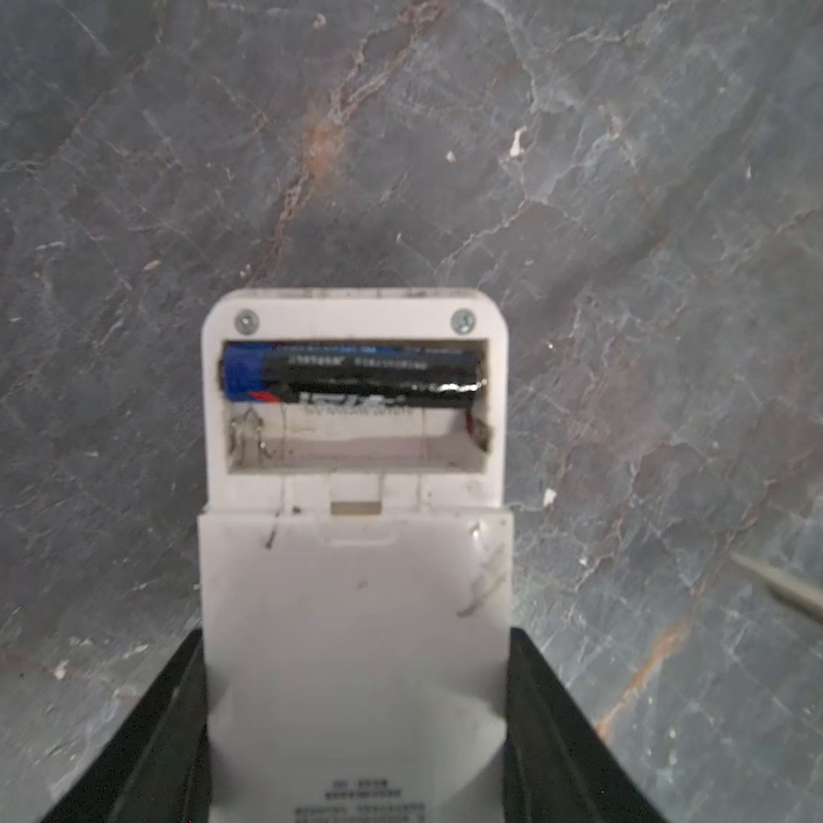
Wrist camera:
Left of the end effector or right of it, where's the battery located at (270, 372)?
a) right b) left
b) left
